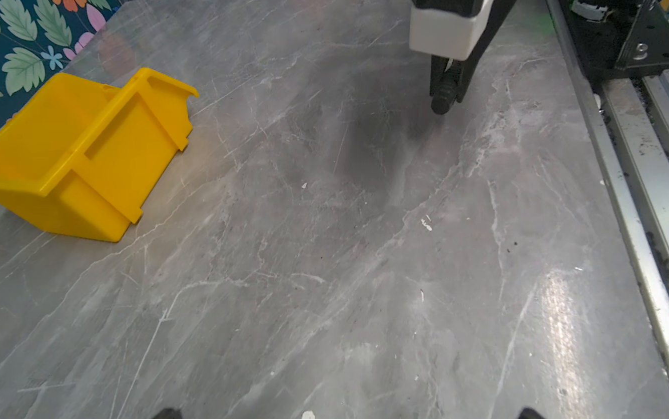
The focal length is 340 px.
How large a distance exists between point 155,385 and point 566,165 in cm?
33.7

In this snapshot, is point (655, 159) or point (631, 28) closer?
point (655, 159)

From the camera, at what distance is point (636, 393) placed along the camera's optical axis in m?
0.16

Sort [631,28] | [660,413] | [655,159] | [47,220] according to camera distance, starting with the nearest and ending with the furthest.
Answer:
[660,413] < [655,159] < [631,28] < [47,220]

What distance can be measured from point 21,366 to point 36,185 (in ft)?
0.44

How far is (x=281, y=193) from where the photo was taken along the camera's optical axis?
0.31 metres

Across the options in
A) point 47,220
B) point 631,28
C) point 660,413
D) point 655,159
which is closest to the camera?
point 660,413

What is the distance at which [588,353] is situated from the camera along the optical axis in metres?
0.17

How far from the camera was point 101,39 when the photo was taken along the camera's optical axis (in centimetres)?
66.9

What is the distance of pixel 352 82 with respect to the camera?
0.39 metres

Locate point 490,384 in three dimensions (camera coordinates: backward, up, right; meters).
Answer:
(-0.179, -0.093, 0.089)

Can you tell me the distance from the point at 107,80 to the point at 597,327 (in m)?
0.67

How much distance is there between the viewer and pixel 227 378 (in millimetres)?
223

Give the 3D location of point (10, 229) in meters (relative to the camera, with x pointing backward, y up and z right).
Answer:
(-0.389, -0.022, -0.353)

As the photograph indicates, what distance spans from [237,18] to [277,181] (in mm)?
385

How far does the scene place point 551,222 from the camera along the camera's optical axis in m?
0.23

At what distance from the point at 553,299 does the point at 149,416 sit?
0.884ft

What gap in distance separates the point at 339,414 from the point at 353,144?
219 mm

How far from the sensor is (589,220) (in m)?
0.22

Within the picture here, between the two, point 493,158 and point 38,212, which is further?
point 38,212

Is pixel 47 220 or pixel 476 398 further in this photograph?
pixel 47 220

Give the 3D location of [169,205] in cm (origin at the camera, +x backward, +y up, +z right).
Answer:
(-34.3, 0.2, -16.1)

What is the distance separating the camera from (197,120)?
42.2cm
